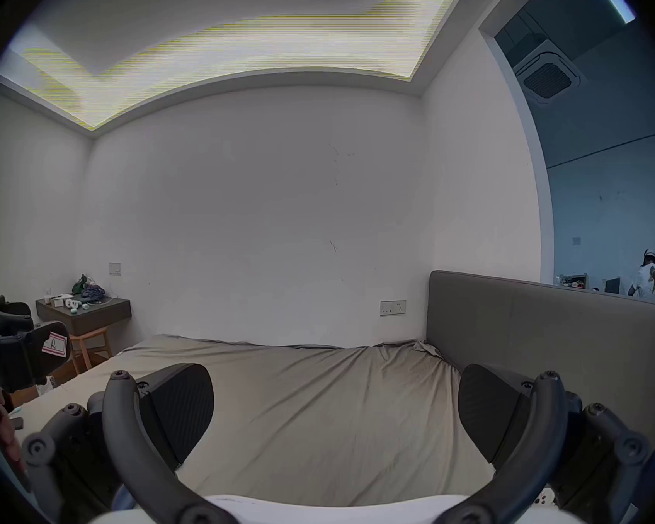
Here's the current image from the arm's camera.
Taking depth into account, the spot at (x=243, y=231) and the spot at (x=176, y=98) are 1.31m apart.
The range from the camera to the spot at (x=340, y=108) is 1.30m.
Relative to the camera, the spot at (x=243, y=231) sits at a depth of 1.31m.
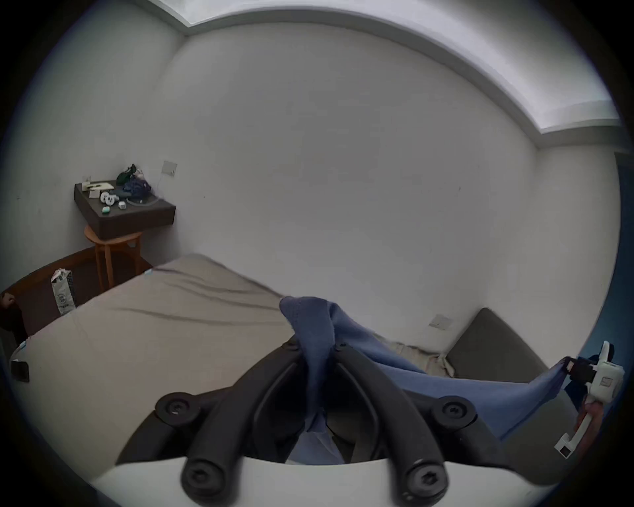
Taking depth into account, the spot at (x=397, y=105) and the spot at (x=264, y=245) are 1.09m apart.
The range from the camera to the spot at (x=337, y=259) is 1.01m.
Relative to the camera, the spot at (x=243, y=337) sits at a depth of 0.68m.
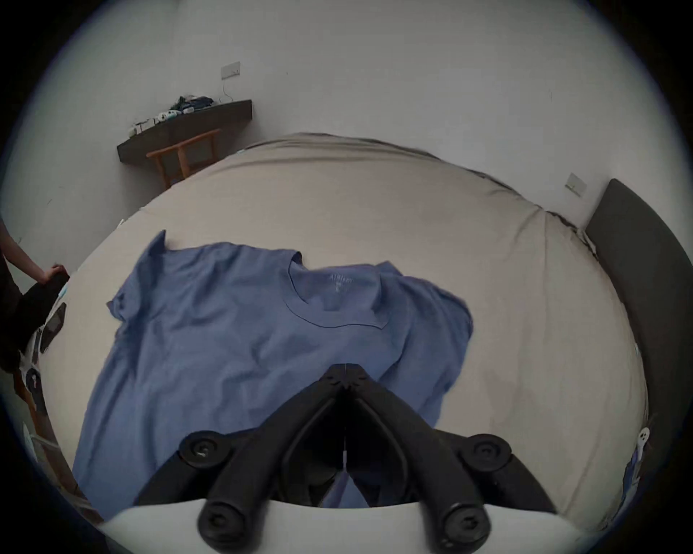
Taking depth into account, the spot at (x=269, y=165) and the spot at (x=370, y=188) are 0.33m apart.
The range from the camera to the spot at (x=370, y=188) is 0.47m.
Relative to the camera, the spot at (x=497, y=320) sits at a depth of 0.24m.
